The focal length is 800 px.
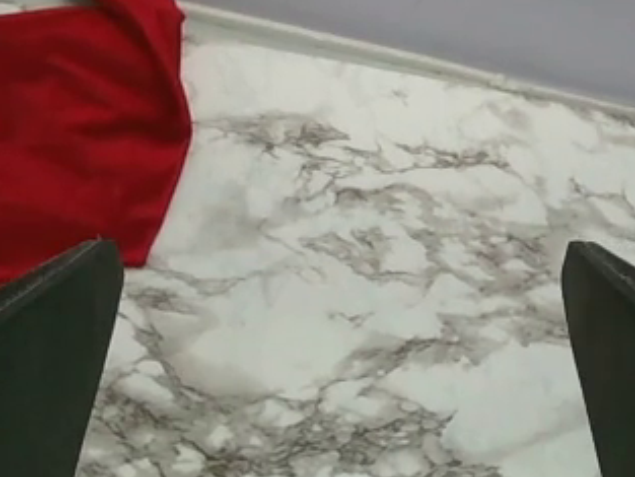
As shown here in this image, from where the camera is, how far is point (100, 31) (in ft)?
1.949

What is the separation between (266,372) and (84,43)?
0.274 meters

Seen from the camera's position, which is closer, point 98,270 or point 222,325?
point 98,270

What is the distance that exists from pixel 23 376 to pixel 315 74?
1.826ft

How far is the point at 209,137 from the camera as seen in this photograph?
0.600 m

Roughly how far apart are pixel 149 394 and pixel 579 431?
314 millimetres

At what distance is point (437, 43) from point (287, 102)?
0.149m

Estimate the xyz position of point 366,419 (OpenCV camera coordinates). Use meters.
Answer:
(0.034, 0.122, 0.554)

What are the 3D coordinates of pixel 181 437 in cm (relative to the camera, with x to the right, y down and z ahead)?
(-8.4, 12.3, 51.7)

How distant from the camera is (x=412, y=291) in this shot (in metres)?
0.599

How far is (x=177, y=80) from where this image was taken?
0.585m

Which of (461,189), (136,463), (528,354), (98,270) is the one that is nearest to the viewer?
(98,270)

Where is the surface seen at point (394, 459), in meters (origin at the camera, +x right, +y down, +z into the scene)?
(0.053, 0.148, 0.549)

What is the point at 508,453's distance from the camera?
574mm

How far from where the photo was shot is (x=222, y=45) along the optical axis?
0.633 meters

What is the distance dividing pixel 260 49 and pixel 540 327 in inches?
12.40

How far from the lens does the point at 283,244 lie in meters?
0.584

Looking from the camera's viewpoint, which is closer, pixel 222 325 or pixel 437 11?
pixel 222 325

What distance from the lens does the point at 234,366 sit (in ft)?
1.779

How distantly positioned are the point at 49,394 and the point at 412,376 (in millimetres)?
470

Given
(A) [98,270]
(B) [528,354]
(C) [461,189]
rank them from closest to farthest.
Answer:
(A) [98,270]
(B) [528,354]
(C) [461,189]

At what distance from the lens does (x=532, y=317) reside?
621 millimetres
